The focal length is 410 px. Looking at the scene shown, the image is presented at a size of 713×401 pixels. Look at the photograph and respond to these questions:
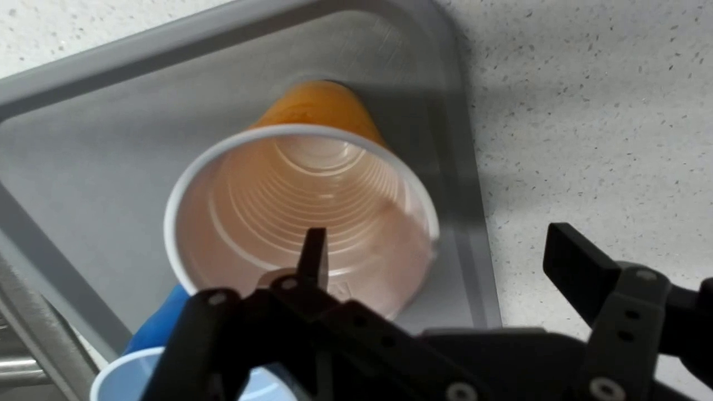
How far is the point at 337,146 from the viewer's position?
0.806 ft

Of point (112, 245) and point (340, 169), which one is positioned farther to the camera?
point (112, 245)

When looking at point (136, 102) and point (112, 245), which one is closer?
point (136, 102)

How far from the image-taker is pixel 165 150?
0.808 ft

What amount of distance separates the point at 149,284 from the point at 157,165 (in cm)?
10.2

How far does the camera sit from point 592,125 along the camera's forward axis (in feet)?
0.825

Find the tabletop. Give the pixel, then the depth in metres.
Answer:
(579,139), 0.257 metres

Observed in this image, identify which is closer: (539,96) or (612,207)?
(539,96)

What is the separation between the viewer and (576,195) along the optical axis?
278 mm

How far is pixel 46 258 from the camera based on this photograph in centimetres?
27.5

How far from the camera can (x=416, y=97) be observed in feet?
0.771

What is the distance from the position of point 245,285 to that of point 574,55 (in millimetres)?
213

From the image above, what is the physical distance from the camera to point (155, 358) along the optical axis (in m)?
0.212

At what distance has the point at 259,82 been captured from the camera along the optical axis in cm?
22.7

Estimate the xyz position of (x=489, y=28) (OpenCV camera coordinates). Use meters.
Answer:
(0.070, -0.091, 0.220)

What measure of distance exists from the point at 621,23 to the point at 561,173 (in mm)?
93

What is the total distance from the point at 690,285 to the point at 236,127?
1.205 ft

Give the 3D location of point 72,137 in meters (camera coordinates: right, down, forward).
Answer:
(-0.170, -0.034, 0.240)
